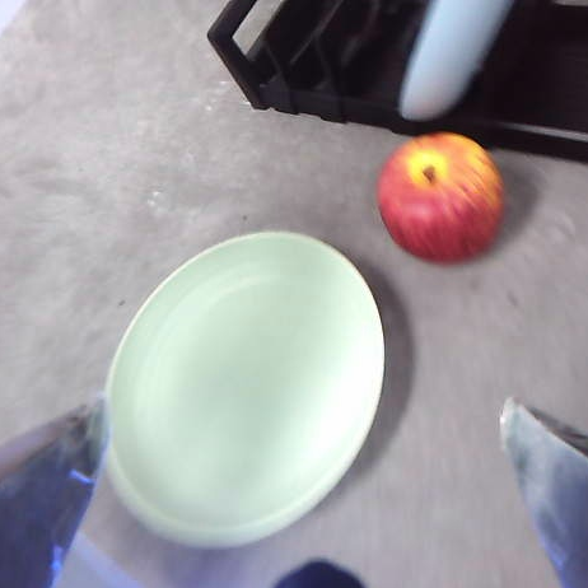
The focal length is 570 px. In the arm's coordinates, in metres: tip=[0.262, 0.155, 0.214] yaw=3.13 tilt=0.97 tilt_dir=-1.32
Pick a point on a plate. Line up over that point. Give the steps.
Plate: at (247, 383)
Going straight down, the gripper lands at: (443, 547)
Offset right in the image ≈ -0.118 m
Offset up in the image ≈ 0.107 m
Image right, in the arm's axes = (cos(yaw), sin(yaw)) = (cos(3.13), sin(3.13)) = (-1.000, 0.012)
Image up, in the arm's axes = (-sin(yaw), cos(yaw)) = (-0.012, -1.000)
Move = offset right * image right + offset up * image up = -0.118 * (-1.000, 0.012) + 0.107 * (-0.012, -1.000) = (0.117, -0.108) m
Goal = tip + move = (0.262, 0.155) + (0.117, -0.108) = (0.379, 0.047) m
Distance to move = sqrt(0.117^2 + (-0.108)^2) = 0.159 m
Lined up already (within 0.02 m)? 0.159 >= 0.02, so no
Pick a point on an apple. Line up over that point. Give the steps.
Apple: at (441, 194)
Going straight down, the gripper lands at: (443, 547)
Offset right in the image ≈ 0.029 m
Offset up in the image ≈ 0.168 m
Image right, in the arm's axes = (cos(yaw), sin(yaw)) = (cos(3.13), sin(3.13)) = (-1.000, 0.012)
Image up, in the arm's axes = (-sin(yaw), cos(yaw)) = (-0.012, -1.000)
Move = offset right * image right + offset up * image up = 0.029 * (-1.000, 0.012) + 0.168 * (-0.012, -1.000) = (-0.031, -0.168) m
Goal = tip + move = (0.262, 0.155) + (-0.031, -0.168) = (0.231, -0.013) m
Distance to move = sqrt((-0.031)^2 + (-0.168)^2) = 0.171 m
Lined up already (within 0.02 m)? 0.171 >= 0.02, so no
